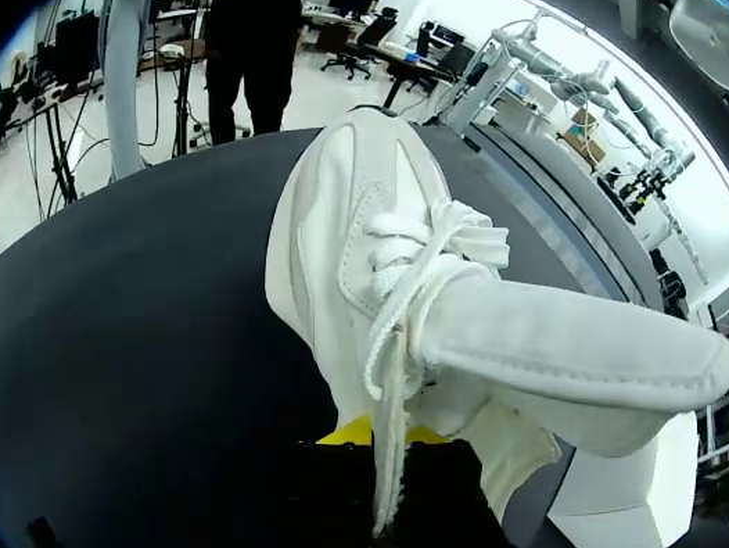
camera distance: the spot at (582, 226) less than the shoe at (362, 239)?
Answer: No.
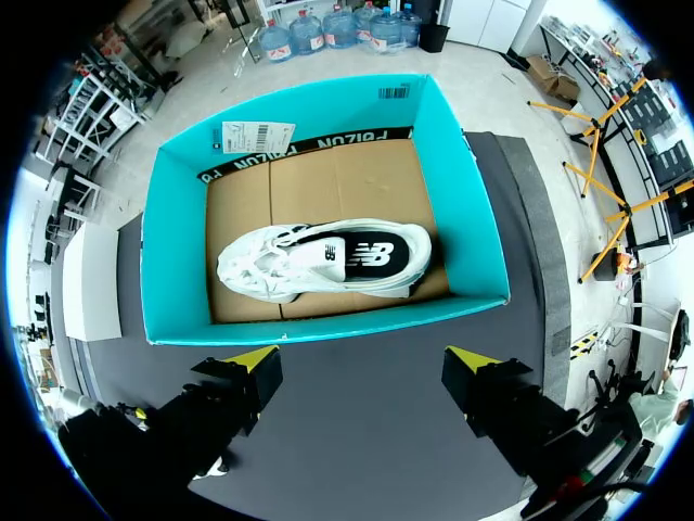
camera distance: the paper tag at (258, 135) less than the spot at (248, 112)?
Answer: No.
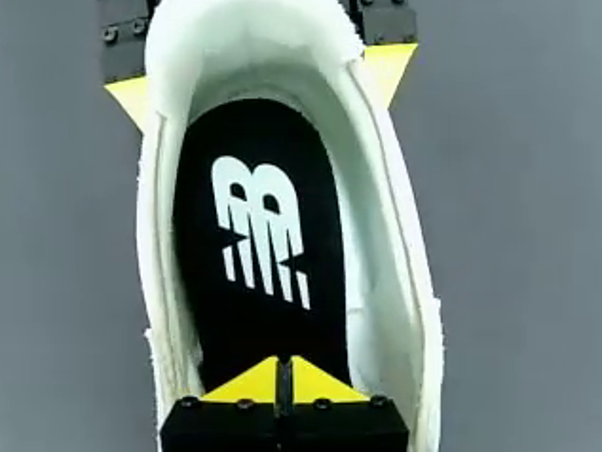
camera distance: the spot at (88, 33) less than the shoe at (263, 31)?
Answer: No.
